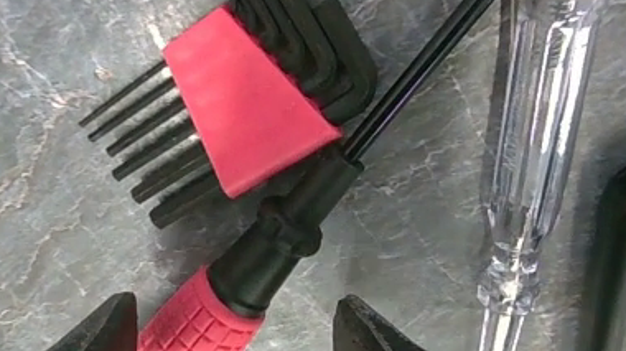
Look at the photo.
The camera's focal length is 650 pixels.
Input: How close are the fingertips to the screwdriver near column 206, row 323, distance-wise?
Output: 0.8 centimetres.
